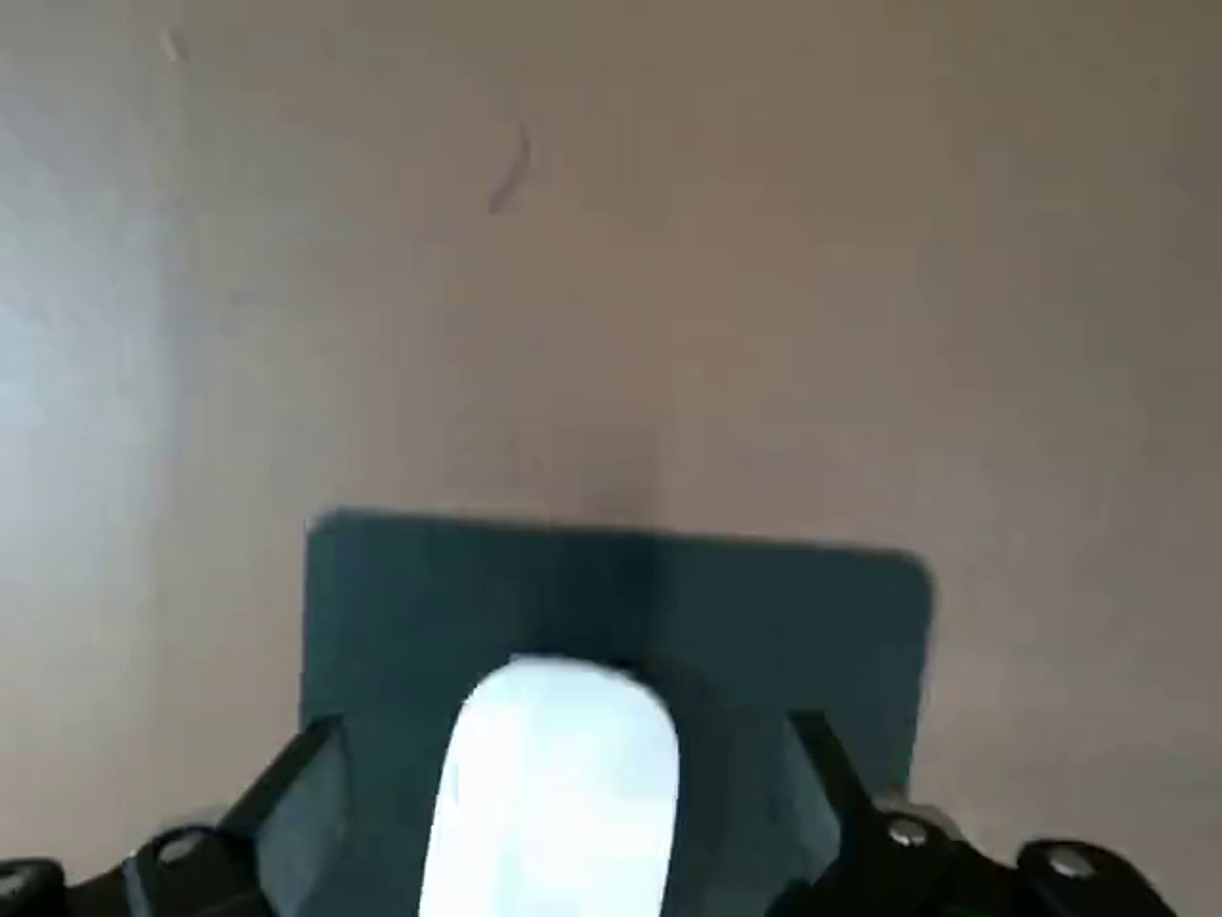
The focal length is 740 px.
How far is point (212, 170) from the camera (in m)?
0.182
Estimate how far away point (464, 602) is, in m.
0.193
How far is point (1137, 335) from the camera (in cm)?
18.7
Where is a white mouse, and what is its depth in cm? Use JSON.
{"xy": [558, 797], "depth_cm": 16.8}
